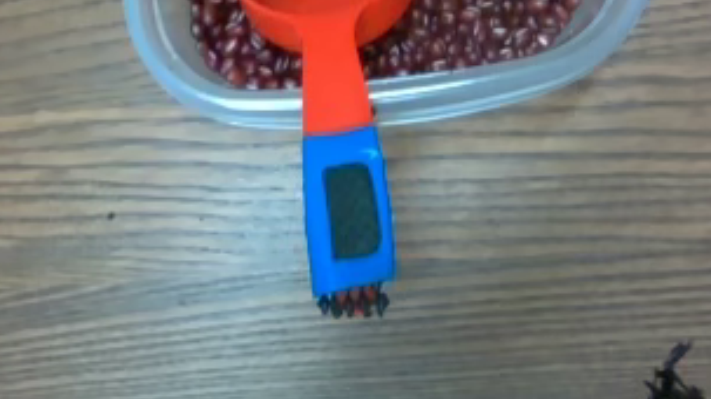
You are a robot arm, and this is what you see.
what depth is the surface at (493,95) at
No need to be exact. about 229 mm
So how far away from us is the surface at (515,179) in this picture? No need to be exact. about 296 mm
Estimate the distance between the camera and the surface at (118,221). No need to be exact. about 304 mm
Tell me the distance from the camera to the surface at (118,19). No need to be exact. about 303 mm
What's the range from the camera to the surface at (526,381)? No need to be exact. about 298 mm
What distance is there between the surface at (686,240) and the surface at (493,95)? No need to be exact. about 112 mm
What distance separates the surface at (566,390) from the camera? No need to be exact. about 297 mm
